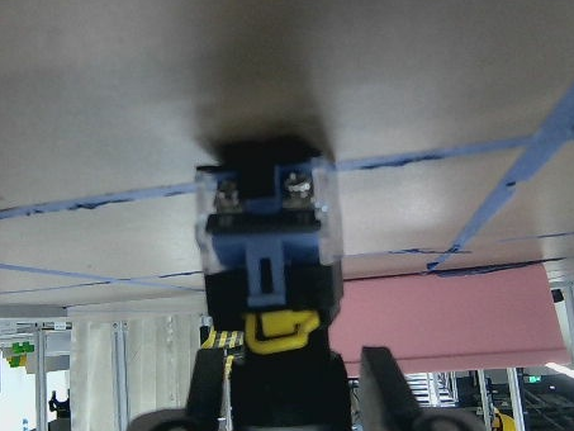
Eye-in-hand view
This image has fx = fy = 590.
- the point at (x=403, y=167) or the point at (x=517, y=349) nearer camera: The point at (x=403, y=167).
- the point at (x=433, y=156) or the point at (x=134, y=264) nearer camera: The point at (x=433, y=156).
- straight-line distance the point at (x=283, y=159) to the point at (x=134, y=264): 8.6 inches.
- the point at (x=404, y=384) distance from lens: 5.5 inches.
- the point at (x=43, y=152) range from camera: 5.1 inches.
